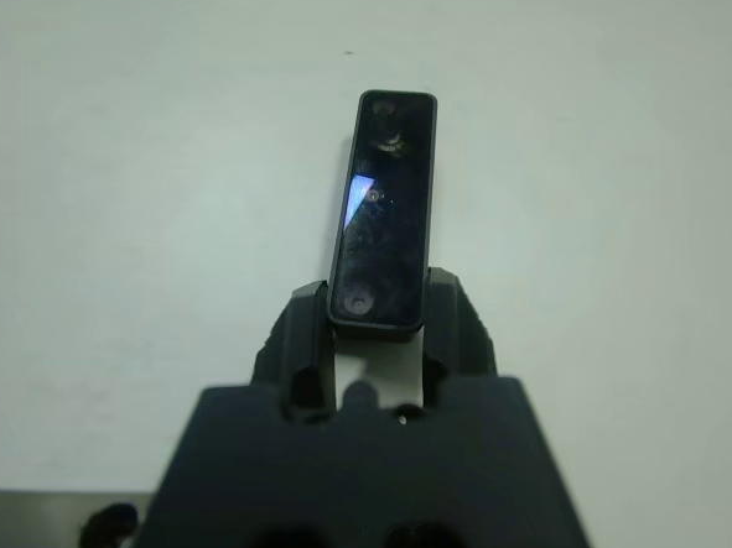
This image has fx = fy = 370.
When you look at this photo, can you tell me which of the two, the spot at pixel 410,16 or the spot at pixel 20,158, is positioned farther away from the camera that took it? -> The spot at pixel 410,16
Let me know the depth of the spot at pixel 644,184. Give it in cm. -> Around 16 cm
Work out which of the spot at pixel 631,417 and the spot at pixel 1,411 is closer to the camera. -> The spot at pixel 1,411
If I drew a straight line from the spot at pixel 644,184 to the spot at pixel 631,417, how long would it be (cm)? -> Around 10 cm
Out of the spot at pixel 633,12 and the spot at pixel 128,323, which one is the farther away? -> The spot at pixel 633,12
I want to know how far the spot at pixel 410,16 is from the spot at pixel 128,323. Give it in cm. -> Around 18 cm
